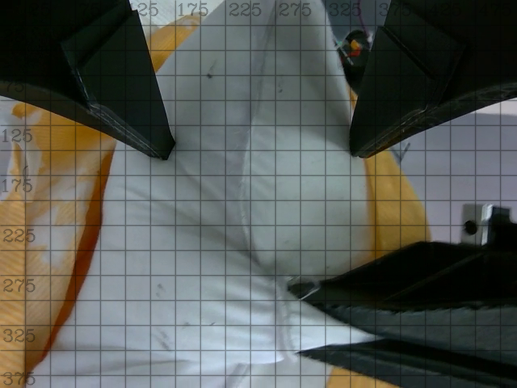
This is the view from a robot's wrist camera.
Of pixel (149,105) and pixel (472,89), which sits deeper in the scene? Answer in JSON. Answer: {"estimate": "pixel (149,105)"}
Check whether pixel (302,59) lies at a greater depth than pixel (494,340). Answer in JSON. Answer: {"estimate": true}
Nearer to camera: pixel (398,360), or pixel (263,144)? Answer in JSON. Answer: {"estimate": "pixel (398,360)"}
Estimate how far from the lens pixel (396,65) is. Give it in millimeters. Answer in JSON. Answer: {"estimate_mm": 102}
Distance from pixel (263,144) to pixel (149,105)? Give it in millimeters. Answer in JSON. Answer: {"estimate_mm": 48}
